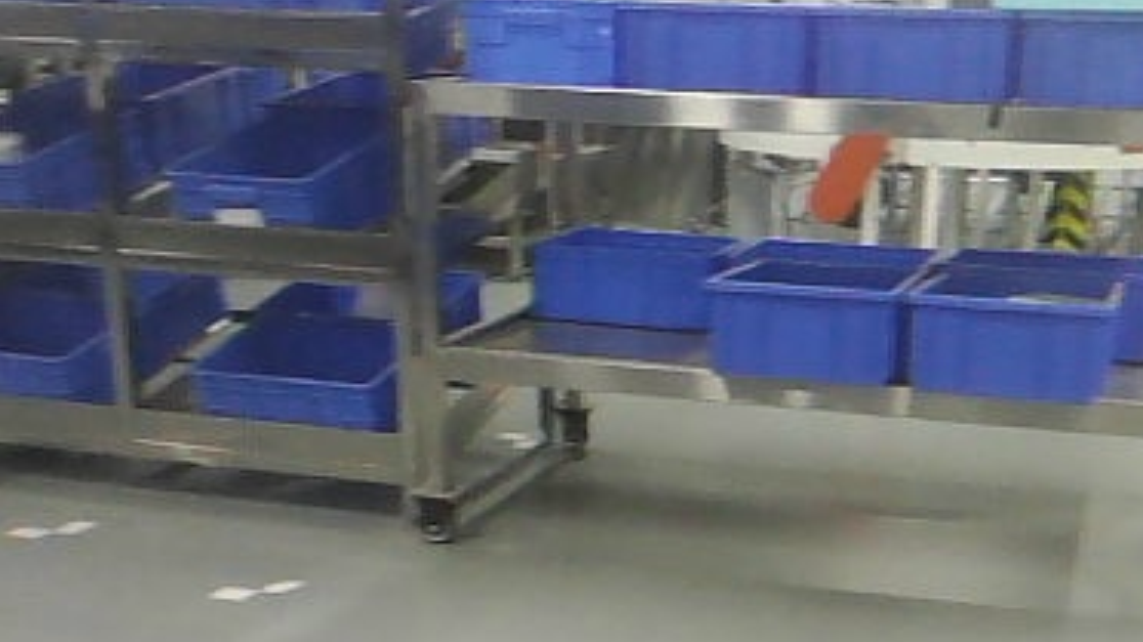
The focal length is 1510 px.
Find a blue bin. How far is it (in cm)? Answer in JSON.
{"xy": [874, 50], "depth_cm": 232.3}
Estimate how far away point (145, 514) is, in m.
2.919
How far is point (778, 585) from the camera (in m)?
2.742
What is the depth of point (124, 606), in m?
2.542
